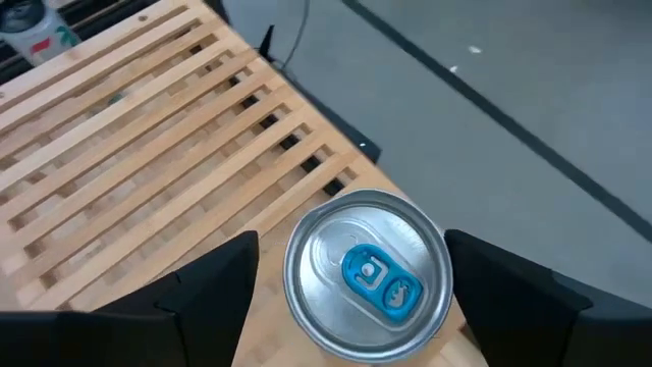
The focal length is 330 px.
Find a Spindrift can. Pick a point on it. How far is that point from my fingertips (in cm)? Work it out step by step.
Where the fingertips would meet: at (354, 242), depth ≈ 10.9 cm
Spindrift can: at (368, 270), depth ≈ 9.4 cm
Ahead = object depth - fingertip depth = 9.4 - 10.9 = -1.5 cm
Right of the fingertips ≈ 0.3 cm
Down from the fingertips ≈ 0.6 cm
Total distance = sqrt(ahead^2 + right^2 + down^2) = sqrt((-1.5)^2 + 0.3^2 + 0.6^2) = 1.6 cm
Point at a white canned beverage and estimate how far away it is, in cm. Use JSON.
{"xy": [35, 30], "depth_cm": 33.7}
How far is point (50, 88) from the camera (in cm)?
28.4
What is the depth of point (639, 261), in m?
1.20
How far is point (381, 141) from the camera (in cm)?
140.2
